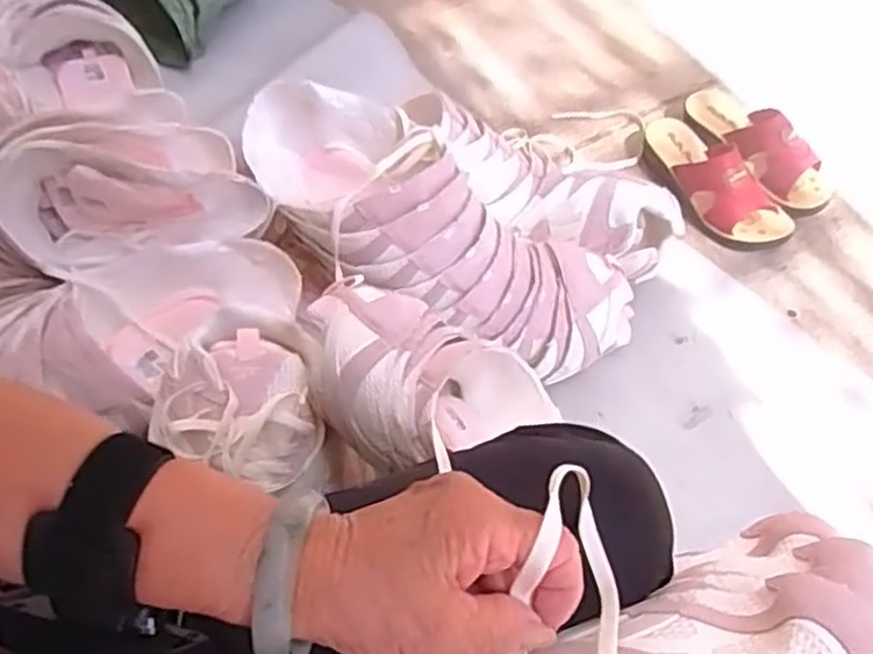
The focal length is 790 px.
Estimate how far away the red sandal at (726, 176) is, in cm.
96.5
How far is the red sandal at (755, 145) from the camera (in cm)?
100.0
